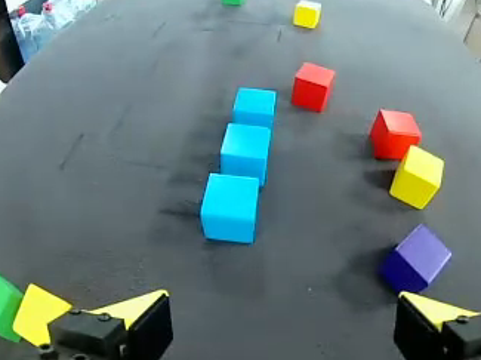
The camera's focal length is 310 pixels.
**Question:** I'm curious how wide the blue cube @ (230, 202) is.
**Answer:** About 3.2 centimeters.

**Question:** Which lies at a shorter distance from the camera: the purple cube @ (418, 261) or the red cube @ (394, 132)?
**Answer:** The purple cube.

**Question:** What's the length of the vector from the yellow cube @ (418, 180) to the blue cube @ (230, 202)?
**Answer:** 13.1 centimeters or so.

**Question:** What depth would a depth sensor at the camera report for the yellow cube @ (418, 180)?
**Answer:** The camera is 20.7 centimeters from the yellow cube @ (418, 180).

